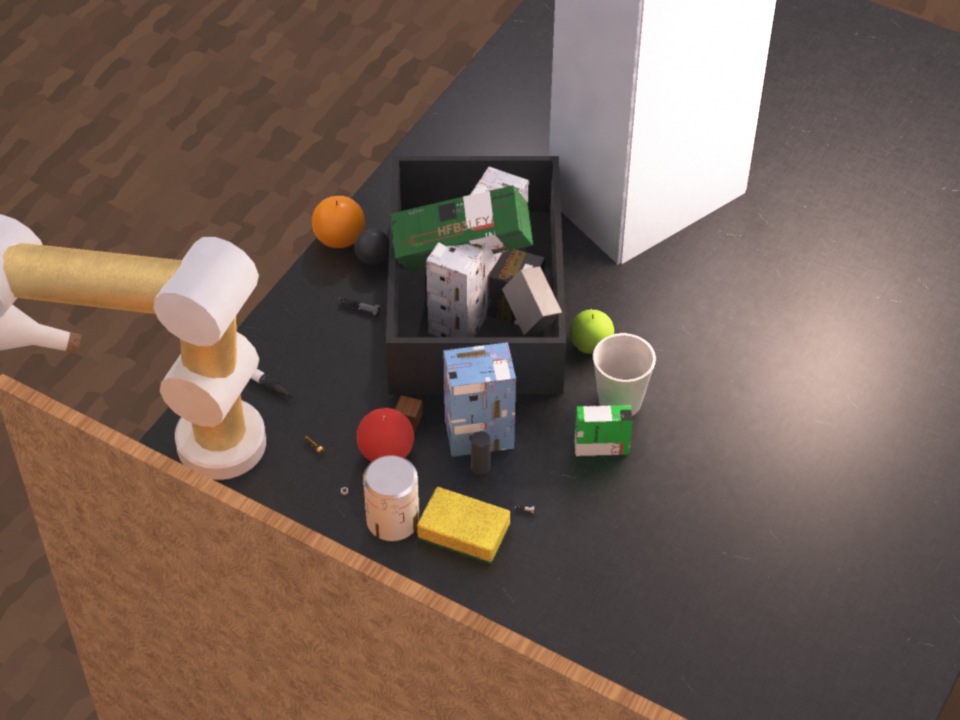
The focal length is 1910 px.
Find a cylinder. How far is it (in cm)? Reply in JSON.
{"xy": [480, 452], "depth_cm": 271.0}
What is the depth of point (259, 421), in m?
2.770
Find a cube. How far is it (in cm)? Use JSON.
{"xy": [410, 410], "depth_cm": 278.5}
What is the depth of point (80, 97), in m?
4.597
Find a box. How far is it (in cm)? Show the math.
Position in the image: (479, 396)
Opposite edges: (445, 401), (514, 398)
Apparent size = sqrt((514 - 445)^2 + (401 - 398)^2) = 69 px
Real size ≈ 9.8 cm
Distance = focal length * real size / apparent size = 1910 * 9.8 / 69 = 271.3 cm
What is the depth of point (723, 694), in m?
2.528
